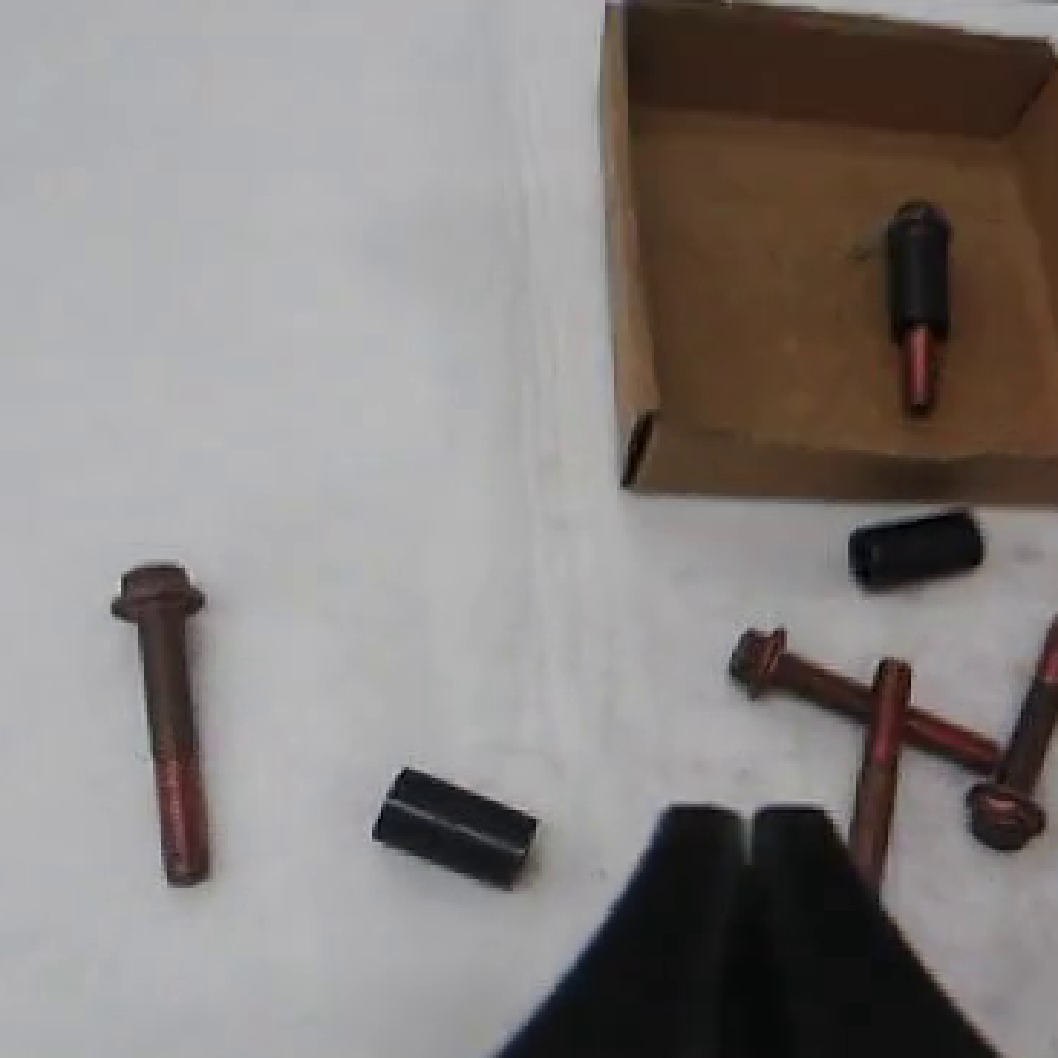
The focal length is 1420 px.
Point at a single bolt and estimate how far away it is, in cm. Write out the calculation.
Position in the image: (165, 719)
Opposite edges: (158, 563), (161, 866)
Span in pixels = √((161 - 158)² + (866 - 563)²) = 303 px
Real span ≈ 7.0 cm
Depth = focal length · real span / span in pixels = 1420 · 7.0 / 303 = 32.8 cm
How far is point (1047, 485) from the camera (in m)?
0.400
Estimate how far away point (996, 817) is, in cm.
35.0
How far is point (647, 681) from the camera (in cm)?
36.3
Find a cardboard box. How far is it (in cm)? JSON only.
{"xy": [678, 243], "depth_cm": 43.2}
